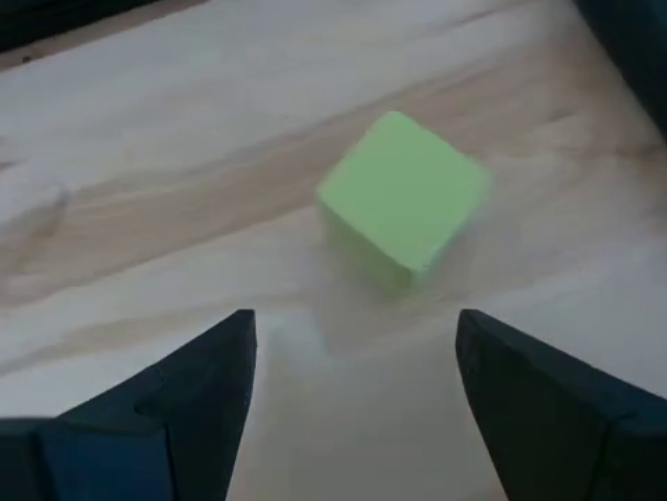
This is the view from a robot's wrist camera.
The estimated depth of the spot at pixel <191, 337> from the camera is 12.8cm.
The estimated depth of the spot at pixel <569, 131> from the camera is 14.3cm.
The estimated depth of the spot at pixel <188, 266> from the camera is 13.5cm.
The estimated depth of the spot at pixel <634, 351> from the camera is 12.3cm.
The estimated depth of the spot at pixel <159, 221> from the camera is 13.9cm.
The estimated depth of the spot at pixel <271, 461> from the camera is 11.8cm.
